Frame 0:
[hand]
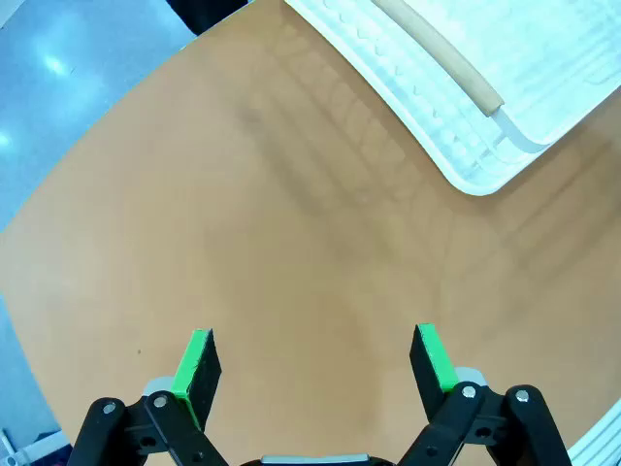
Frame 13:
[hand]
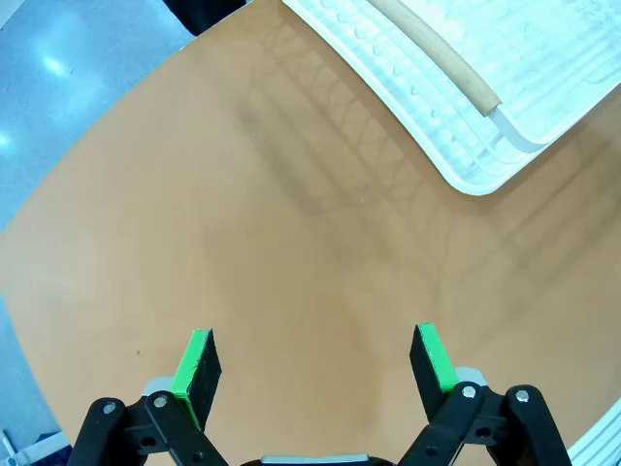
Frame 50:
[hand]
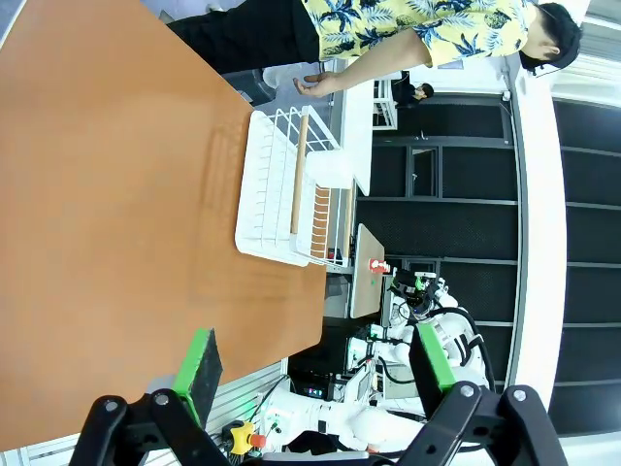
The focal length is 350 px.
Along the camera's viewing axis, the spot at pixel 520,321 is 3968 millimetres out.
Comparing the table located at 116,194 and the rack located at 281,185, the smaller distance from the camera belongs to the table.
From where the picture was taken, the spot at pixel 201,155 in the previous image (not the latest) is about 319 millimetres away.
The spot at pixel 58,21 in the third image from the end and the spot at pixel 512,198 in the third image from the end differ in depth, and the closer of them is the spot at pixel 512,198 in the third image from the end.
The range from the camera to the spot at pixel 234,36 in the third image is 930 millimetres.
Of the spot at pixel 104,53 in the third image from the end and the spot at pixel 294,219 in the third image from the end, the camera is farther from the spot at pixel 104,53 in the third image from the end.
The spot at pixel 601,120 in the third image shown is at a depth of 3783 millimetres.
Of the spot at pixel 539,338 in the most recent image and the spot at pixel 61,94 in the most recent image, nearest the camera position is the spot at pixel 61,94 in the most recent image.
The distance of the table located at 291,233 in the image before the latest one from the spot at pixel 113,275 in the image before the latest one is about 192 millimetres.
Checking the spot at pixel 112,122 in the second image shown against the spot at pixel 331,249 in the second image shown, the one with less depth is the spot at pixel 331,249 in the second image shown.
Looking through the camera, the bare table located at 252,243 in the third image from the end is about 303 millimetres away.
